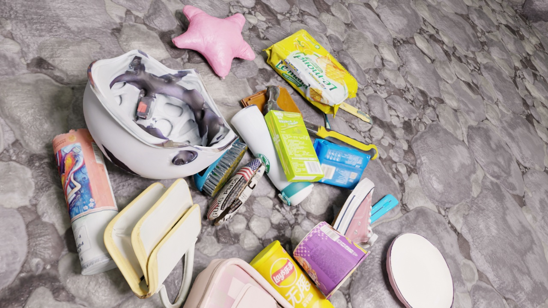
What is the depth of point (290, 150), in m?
0.793
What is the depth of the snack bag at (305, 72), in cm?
101.6
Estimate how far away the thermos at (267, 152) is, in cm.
82.3
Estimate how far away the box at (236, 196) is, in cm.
74.5
